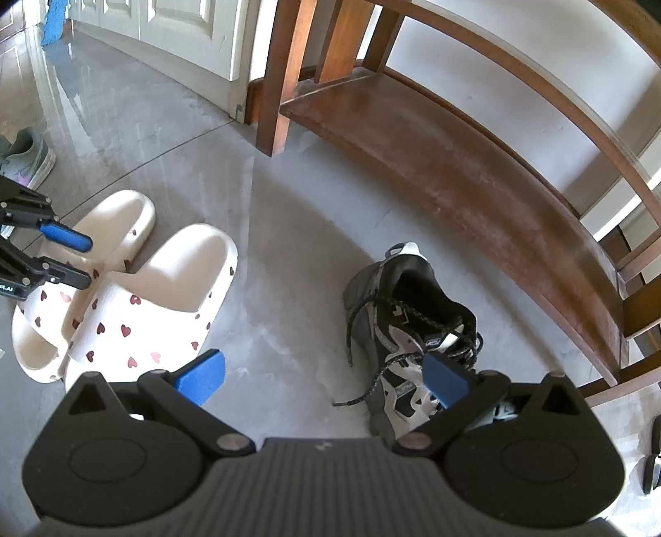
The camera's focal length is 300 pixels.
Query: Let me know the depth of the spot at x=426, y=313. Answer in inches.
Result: 10.9 in
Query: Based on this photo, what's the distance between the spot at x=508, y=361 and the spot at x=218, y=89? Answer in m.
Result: 0.643 m
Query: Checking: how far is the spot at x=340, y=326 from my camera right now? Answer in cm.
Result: 33.5 cm
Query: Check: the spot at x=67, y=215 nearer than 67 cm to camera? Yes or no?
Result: yes
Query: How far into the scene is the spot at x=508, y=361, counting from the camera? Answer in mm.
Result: 363 mm
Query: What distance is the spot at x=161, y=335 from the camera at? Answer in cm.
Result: 23.4 cm
